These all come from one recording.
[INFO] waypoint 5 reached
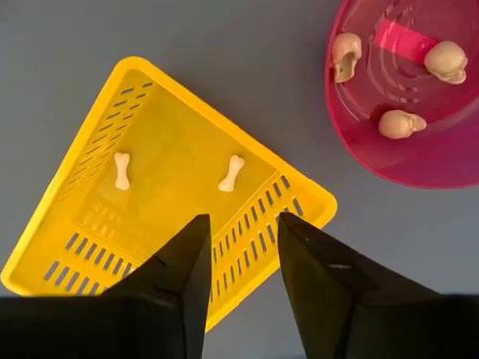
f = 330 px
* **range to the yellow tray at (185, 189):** 20.8 cm
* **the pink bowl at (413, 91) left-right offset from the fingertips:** Right 9.5 cm
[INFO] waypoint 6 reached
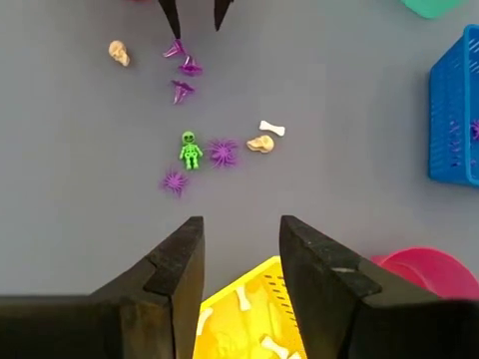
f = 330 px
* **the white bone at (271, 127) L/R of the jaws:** Right
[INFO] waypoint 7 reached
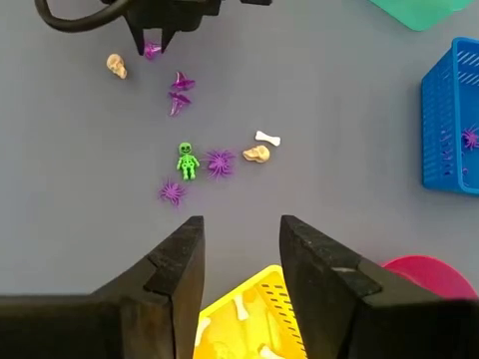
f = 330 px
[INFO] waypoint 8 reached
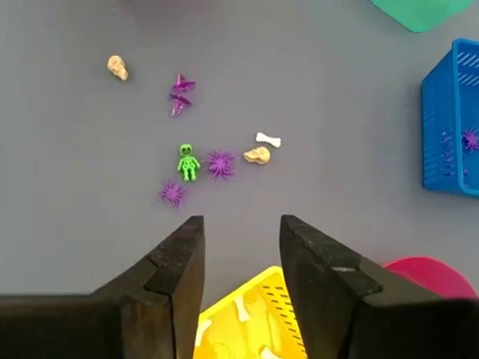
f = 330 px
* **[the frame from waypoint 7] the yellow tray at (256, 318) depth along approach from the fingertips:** 13.2 cm
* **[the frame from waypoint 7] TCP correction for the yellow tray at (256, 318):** Right 2.6 cm and down 16.3 cm
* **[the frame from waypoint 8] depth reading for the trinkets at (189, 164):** 30.0 cm
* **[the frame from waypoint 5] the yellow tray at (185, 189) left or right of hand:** Left
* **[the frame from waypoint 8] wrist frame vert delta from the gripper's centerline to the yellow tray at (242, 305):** Down 15.2 cm
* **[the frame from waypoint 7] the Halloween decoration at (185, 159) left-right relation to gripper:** Left
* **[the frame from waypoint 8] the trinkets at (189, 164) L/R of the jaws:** Left
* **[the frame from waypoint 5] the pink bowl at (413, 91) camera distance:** 17.2 cm
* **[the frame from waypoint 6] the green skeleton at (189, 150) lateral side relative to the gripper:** Left
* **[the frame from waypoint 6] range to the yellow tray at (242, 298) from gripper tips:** 20.1 cm
